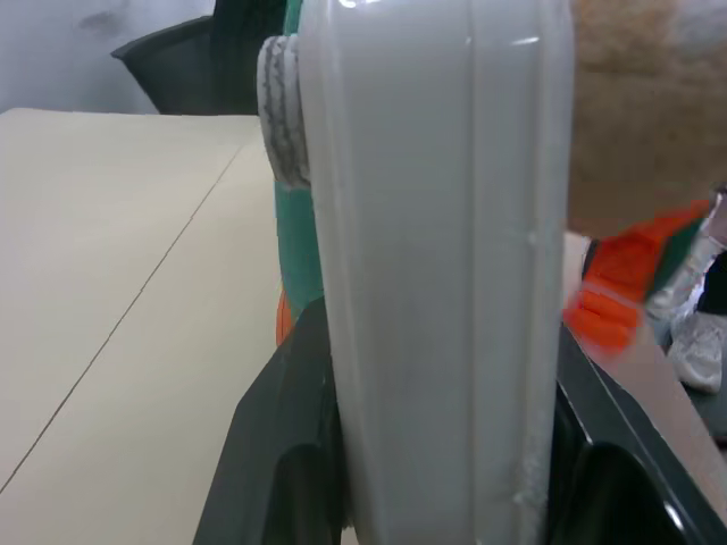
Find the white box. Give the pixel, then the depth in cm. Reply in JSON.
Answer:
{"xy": [442, 284], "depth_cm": 5.6}

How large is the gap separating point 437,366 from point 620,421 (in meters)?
0.026

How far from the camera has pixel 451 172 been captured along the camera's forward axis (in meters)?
0.056

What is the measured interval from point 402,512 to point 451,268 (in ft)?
0.110

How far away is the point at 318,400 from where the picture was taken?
2.37 inches

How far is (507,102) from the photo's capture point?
2.18 inches

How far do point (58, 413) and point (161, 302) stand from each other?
10.6 centimetres

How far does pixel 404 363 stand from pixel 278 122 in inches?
1.48

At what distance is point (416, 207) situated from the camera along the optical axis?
56mm

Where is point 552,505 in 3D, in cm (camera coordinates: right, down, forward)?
(2.6, 3.2, 6.0)

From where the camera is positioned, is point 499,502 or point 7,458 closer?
point 499,502

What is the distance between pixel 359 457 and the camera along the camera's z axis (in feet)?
0.197

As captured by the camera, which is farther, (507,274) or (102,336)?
(102,336)

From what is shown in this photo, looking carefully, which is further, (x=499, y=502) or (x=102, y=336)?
(x=102, y=336)

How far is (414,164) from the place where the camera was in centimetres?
5.6

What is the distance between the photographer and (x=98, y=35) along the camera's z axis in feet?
2.712

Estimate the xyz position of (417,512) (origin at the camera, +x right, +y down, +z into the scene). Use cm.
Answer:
(0.7, 3.2, 6.0)

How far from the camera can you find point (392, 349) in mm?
57
